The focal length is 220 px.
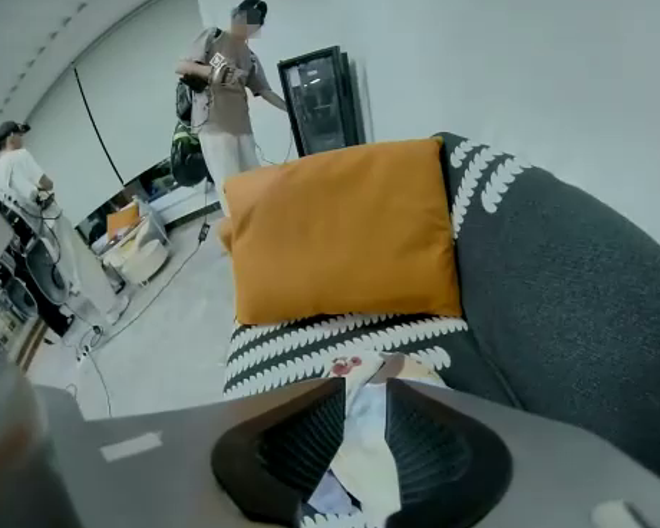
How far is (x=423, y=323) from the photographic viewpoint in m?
0.41

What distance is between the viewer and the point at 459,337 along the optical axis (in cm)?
36.3

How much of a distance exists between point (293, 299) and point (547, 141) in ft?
1.72

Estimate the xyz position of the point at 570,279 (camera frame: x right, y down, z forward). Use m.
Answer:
(0.277, 0.012, 0.160)

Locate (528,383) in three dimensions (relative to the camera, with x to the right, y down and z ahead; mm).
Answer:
(294, 180, 214)

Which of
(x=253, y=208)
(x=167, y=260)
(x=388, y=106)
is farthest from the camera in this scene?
(x=167, y=260)

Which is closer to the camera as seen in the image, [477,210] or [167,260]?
[477,210]

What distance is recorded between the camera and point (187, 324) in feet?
4.06

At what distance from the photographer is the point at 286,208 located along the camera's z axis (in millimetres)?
411

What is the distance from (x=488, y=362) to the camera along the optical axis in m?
0.30

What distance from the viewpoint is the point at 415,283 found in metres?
0.39

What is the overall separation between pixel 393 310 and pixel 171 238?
2.62 m

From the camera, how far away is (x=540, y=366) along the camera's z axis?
197 millimetres

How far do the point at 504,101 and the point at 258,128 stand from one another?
2202 mm

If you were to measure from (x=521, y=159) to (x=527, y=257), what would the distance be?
16.6cm

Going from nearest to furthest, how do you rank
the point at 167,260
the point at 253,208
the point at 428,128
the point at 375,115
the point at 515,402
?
the point at 515,402 < the point at 253,208 < the point at 428,128 < the point at 375,115 < the point at 167,260

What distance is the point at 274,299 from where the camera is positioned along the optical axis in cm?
44.3

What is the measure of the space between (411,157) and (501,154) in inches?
6.66

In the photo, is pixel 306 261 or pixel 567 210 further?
pixel 306 261

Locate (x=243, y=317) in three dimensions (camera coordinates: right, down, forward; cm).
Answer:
(-20.3, 12.1, 48.9)

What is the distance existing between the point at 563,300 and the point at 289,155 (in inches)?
91.74

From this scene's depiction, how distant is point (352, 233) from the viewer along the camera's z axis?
39.4 centimetres
